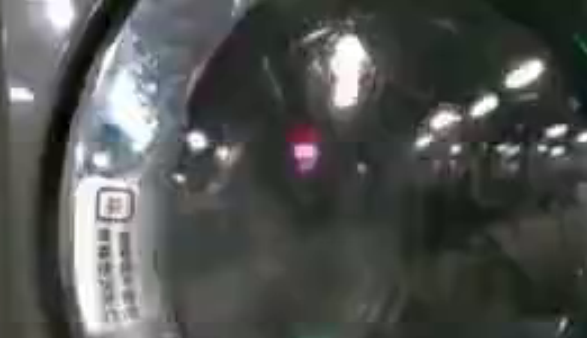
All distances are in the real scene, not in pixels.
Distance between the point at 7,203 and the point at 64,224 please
About 1.6 in.
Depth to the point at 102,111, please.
About 20.7 in.
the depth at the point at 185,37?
About 21.7 in.
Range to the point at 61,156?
About 20.4 in.
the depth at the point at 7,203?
About 19.9 in.
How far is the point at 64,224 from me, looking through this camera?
About 20.1 in.
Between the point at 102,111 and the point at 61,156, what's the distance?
About 1.7 in.
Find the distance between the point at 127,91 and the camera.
About 20.9 in.
